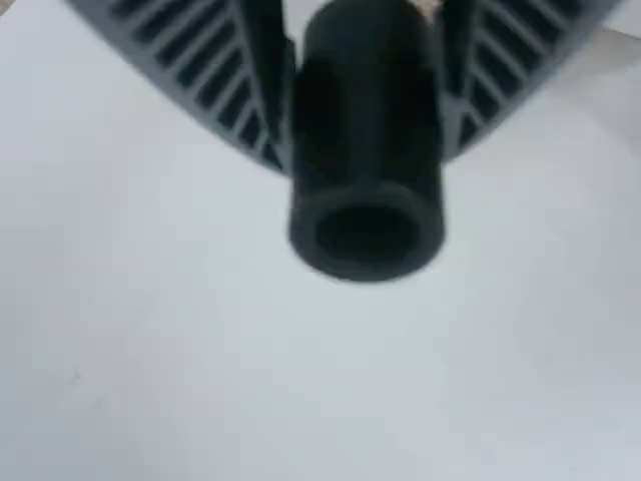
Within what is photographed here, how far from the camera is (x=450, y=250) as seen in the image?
0.820 ft

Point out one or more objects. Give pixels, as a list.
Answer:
- black sleeve (366,169)
